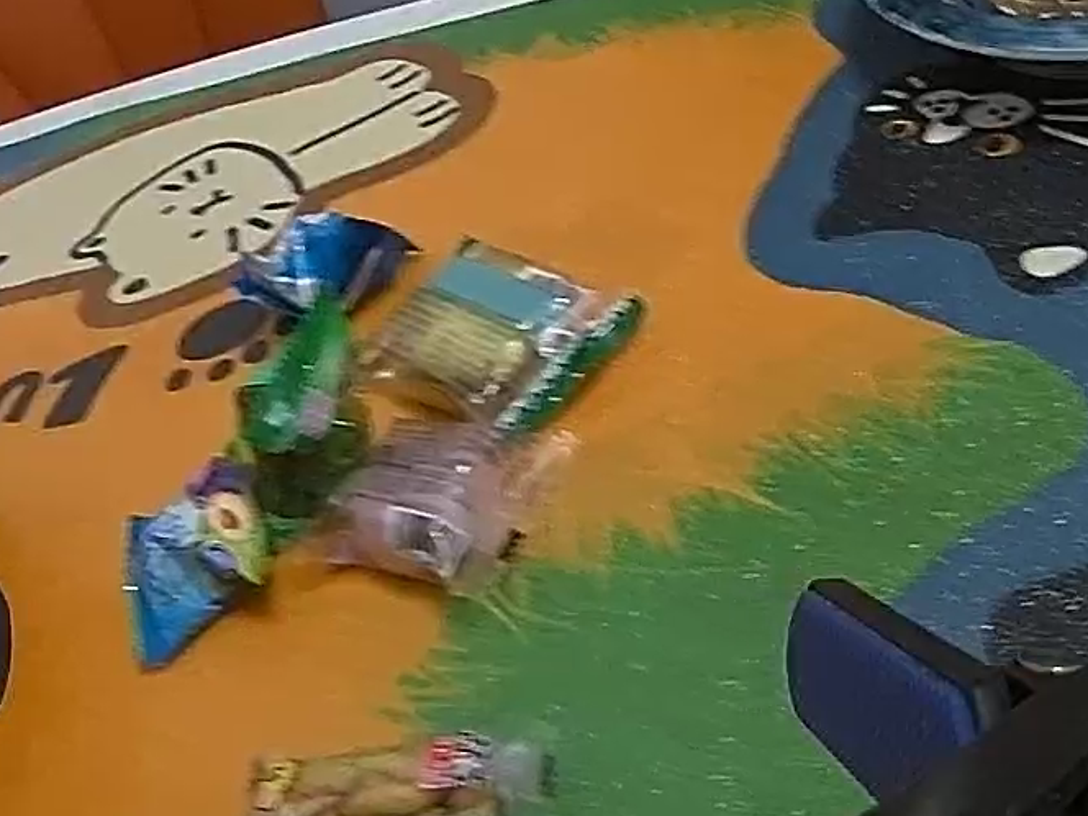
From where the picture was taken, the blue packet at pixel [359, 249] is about thirty-nine centimetres away.
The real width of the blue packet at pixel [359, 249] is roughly four centimetres.
